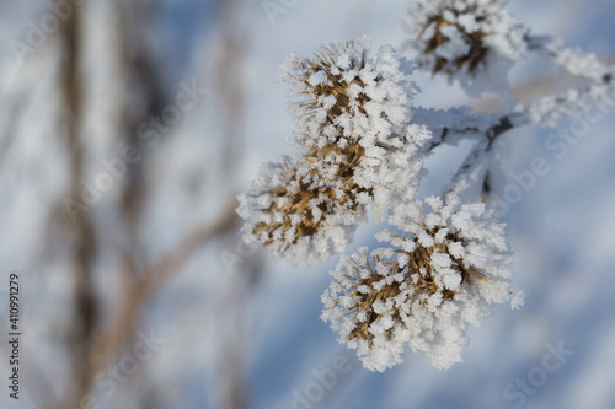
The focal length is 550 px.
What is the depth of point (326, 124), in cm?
11.7
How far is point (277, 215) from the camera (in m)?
0.127
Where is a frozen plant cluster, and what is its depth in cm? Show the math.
Pixel: (337, 152)
Opposite edges: (288, 258), (389, 47)
Span in pixels = sqrt((389 - 288)^2 + (258 - 47)^2) = 234 px
True span: about 5.0 cm
Depth = focal length * true span / span in pixels = 550 * 5.0 / 234 = 11.8 cm
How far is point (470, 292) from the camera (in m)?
0.111
